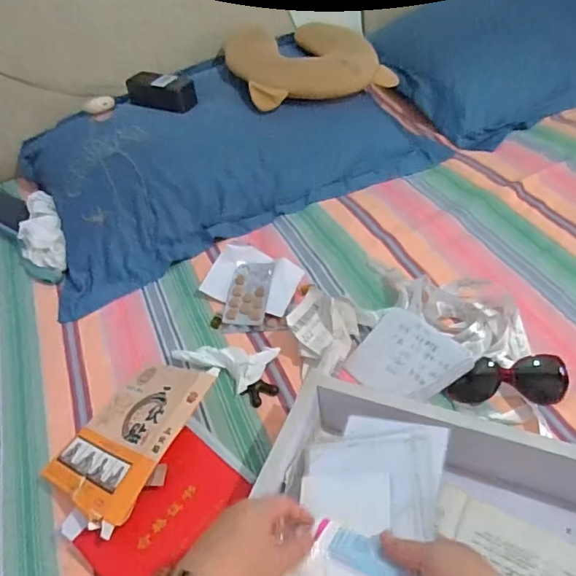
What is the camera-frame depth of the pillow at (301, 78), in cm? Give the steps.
Edges: (223, 45), (398, 82)
Real size parallel to the image plane ≈ 36.0 cm
Size in pixels = √((398 - 223)² + (82 - 45)²) = 179 px
Focal length ≈ 510 px
Depth = focal length × real size / size in pixels = 510 × 36.0 / 179 = 102.6 cm
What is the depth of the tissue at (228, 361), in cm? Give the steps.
Edges: (171, 352), (278, 354)
Real size parallel to the image plane ≈ 14.3 cm
Size in pixels = √((278 - 171)² + (354 - 352)²) = 107 px
Depth = focal length × real size / size in pixels = 510 × 14.3 / 107 = 68.2 cm
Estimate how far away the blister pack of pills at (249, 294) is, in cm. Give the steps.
Edges: (254, 262), (240, 326)
Real size parallel to the image plane ≈ 9.7 cm
Size in pixels = √((254 - 240)² + (326 - 262)²) = 66 px
Depth = focal length × real size / size in pixels = 510 × 9.7 / 66 = 75.0 cm
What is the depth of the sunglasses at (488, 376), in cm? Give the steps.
Edges: (444, 389), (568, 389)
Real size parallel to the image plane ≈ 14.8 cm
Size in pixels = 568 - 444 = 124 px
Depth = focal length × real size / size in pixels = 510 × 14.8 / 124 = 60.9 cm
